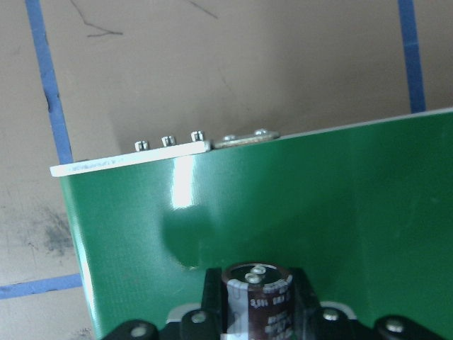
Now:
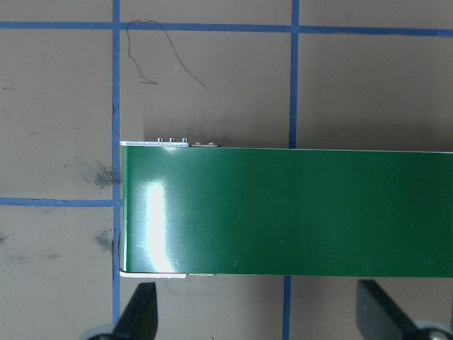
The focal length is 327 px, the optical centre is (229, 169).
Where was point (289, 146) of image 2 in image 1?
[412, 107]
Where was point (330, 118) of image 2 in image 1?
out of view
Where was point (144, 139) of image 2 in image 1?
[118, 149]
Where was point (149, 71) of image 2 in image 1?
[101, 10]
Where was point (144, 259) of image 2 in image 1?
out of view
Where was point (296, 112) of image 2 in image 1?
[415, 34]
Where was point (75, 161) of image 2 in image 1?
[2, 213]
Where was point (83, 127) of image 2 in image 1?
[2, 148]
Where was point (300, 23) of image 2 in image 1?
out of view
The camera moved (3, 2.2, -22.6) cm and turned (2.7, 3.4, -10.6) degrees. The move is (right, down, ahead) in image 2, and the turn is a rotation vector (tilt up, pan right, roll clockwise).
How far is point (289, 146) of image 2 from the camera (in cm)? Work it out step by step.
Match in image 1: (412, 107)
Lens distortion: small
With the camera's turn undone = (412, 107) rotated by (-2.7, -3.4, 10.6) degrees = (393, 156)
Shift in x = 393 - 289 = 104 px
Pixels from centre = 393 - 229 = 164 px
Depth = (focal length · move right - pixels from centre · move ahead) / shift = (327 · 3 - 164 · (-22.6)) / 104 = (981 - (-3706.4)) / 104 = 4687.4 / 104 = 45.1 cm
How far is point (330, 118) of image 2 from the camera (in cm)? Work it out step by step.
Match in image 1: out of view, so can't triangulate
Estimated depth ≈ 44.9 cm
